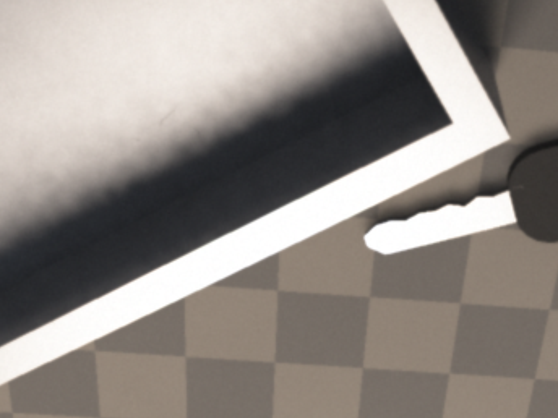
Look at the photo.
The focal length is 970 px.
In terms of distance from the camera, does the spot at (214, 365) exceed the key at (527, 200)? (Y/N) Y.
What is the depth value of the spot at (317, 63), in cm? 18 cm.
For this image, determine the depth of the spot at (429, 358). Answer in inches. 9 in.
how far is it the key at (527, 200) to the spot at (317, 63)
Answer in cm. 5 cm.
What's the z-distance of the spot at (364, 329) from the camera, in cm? 22 cm.
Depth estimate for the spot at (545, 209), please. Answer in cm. 19 cm.
